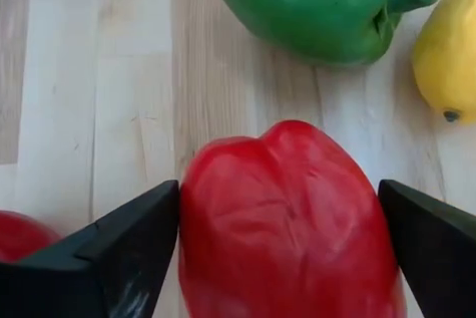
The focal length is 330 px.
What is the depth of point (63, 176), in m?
0.170
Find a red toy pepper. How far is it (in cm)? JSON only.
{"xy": [289, 257], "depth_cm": 8.5}
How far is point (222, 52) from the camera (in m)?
0.176
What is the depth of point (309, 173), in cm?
9.4
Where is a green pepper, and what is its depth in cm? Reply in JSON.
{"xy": [322, 6], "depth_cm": 11.1}
